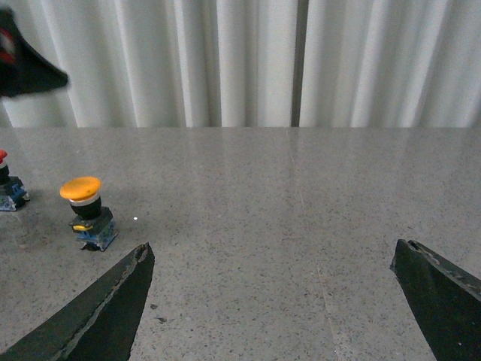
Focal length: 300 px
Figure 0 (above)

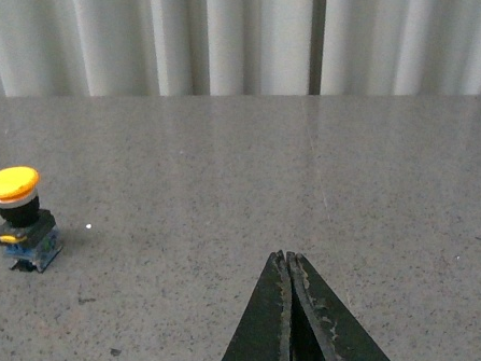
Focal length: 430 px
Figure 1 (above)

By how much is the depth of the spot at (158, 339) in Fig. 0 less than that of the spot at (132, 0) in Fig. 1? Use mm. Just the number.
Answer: 418
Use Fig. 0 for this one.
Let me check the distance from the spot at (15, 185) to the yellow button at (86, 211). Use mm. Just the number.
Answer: 179
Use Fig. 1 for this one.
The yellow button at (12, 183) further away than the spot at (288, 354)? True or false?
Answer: True
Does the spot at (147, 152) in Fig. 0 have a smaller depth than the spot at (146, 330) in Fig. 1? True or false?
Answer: False
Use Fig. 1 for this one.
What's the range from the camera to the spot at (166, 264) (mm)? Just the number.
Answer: 347
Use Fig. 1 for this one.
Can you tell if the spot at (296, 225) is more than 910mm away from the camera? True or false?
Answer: False
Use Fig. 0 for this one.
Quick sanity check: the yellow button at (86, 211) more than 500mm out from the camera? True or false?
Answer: False
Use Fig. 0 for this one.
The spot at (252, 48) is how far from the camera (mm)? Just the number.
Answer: 635
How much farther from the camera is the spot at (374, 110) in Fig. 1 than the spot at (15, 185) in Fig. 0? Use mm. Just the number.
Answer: 227
